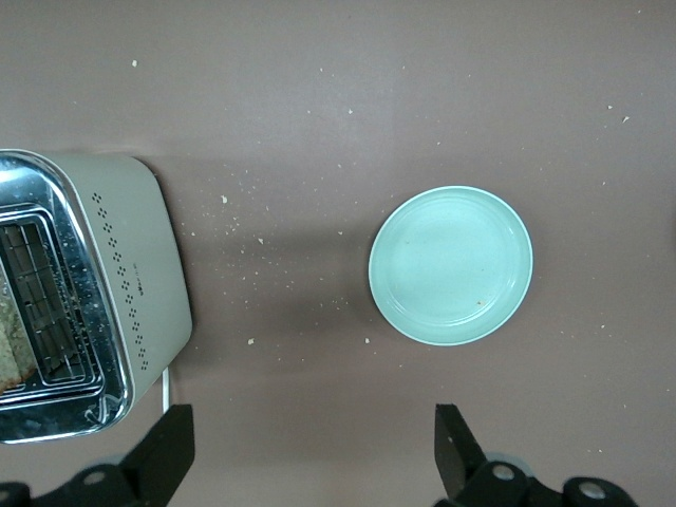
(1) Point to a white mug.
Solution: White mug not visible.
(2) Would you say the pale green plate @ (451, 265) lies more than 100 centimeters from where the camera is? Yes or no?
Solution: No.
